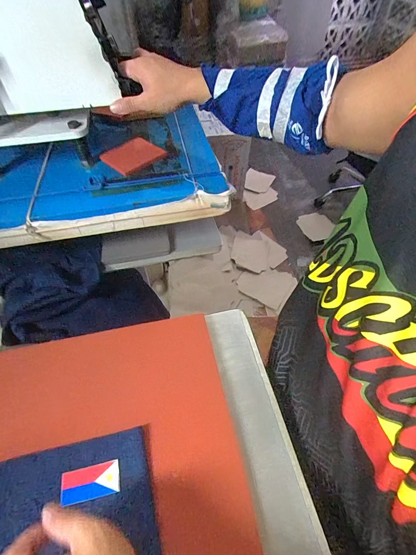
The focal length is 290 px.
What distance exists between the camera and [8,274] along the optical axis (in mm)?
496

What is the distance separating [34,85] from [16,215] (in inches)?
9.99

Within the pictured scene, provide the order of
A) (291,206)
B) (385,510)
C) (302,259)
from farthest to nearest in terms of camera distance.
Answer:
(291,206) > (302,259) > (385,510)

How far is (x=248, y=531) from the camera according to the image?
325 mm

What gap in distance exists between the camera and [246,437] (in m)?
0.377

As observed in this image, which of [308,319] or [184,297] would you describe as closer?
[308,319]

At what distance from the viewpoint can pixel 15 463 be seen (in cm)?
33.6

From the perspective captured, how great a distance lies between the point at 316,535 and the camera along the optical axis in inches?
12.54

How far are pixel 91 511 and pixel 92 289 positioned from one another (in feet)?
1.061

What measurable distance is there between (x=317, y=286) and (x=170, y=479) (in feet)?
0.939

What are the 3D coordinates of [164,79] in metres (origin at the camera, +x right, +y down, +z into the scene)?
(-0.062, -0.281, 0.409)

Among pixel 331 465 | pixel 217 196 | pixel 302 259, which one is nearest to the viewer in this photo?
pixel 331 465

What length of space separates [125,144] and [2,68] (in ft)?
0.645

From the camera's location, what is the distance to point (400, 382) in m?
0.200

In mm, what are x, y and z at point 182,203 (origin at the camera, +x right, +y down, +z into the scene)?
(-41, -119, 466)

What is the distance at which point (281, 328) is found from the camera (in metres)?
0.420

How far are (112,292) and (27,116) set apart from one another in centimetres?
31.1

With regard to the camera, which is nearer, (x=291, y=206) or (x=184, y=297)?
(x=184, y=297)

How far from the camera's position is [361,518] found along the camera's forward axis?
285 millimetres

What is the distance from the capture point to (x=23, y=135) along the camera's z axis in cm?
44.5

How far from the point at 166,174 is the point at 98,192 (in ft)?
0.378

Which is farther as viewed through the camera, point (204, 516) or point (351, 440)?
point (204, 516)

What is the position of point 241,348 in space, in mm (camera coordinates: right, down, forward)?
(52, 110, 445)
